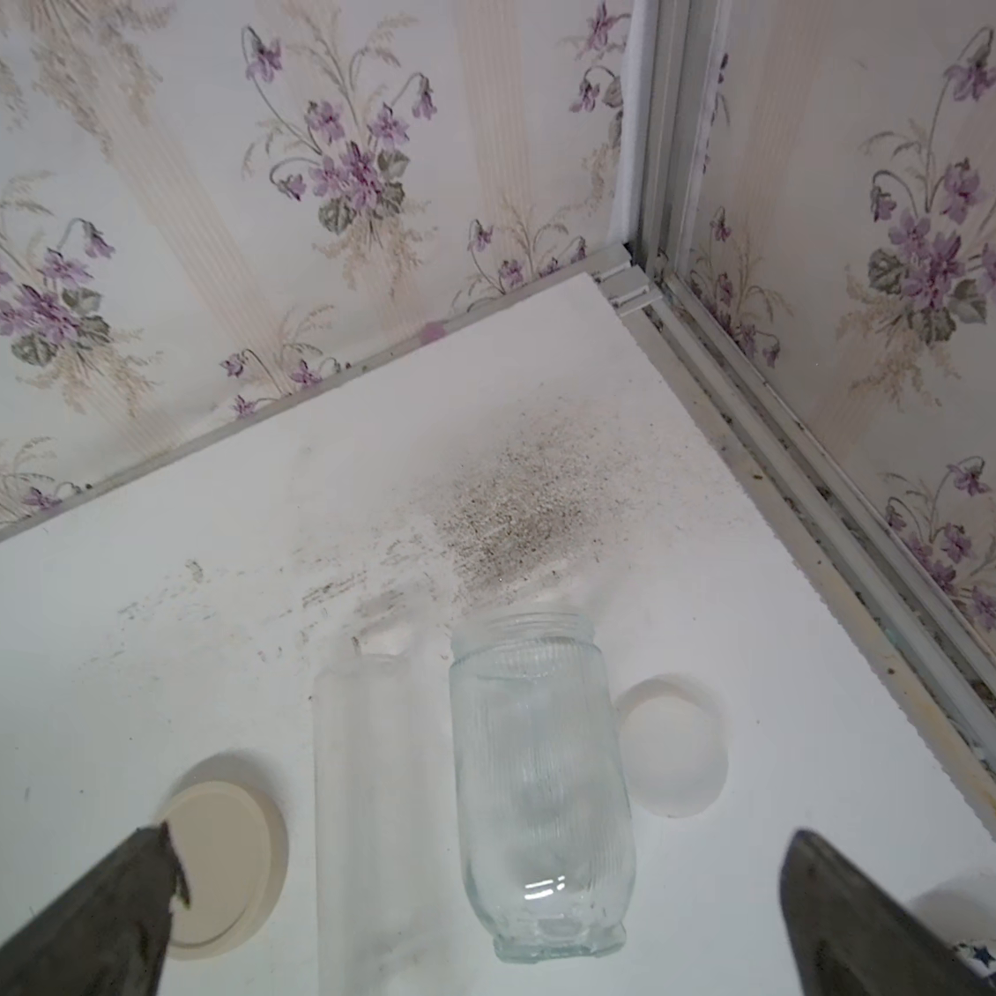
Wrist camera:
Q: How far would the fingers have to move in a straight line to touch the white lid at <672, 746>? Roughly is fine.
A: ~26 centimetres
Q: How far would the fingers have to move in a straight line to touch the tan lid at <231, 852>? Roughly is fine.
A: ~29 centimetres
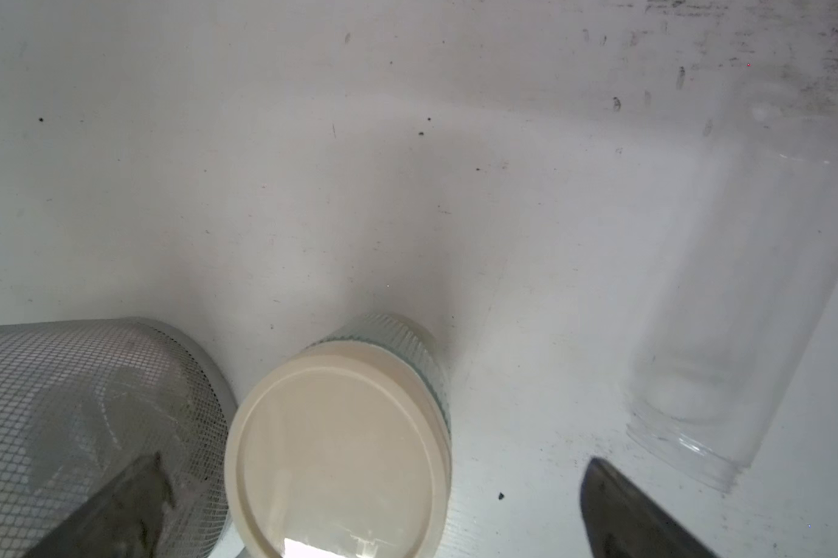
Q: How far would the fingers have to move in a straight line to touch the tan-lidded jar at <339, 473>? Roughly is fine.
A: ~5 centimetres
